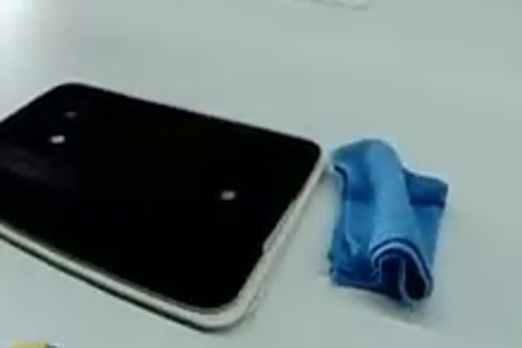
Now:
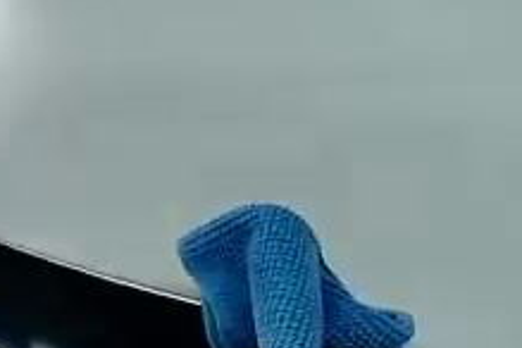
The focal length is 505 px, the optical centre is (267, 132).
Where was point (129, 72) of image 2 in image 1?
[196, 49]
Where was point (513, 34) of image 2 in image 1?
[451, 68]
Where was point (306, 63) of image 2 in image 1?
[311, 61]
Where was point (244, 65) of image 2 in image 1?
[271, 57]
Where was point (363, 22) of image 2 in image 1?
[352, 47]
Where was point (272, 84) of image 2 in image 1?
[288, 68]
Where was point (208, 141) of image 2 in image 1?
[245, 86]
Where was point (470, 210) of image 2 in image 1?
[393, 135]
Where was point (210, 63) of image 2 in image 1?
[250, 52]
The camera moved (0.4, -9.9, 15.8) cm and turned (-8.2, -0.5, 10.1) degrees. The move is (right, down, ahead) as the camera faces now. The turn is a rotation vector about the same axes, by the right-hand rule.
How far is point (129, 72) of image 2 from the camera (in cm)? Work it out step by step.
In image 1: (196, 49)
Lens distortion: small
With the camera's turn undone = (196, 49) rotated by (8.2, 0.5, -10.1) degrees = (178, -13)
Shift in y = -13 - 72 = -85 px
Pixels from centre = -13 - 132 = -145 px
Depth = (focal length · move down - pixels from centre · move ahead) / shift = (505 · (-9.9) - (-145) · 15.8) / (-85) = (-4999.5 - (-2291)) / (-85) = -2708.5 / (-85) = 31.9 cm
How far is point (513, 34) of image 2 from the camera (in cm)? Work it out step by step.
In image 1: (451, 68)
Lens distortion: too large to triangulate
Depth by eye ≈ 30.9 cm
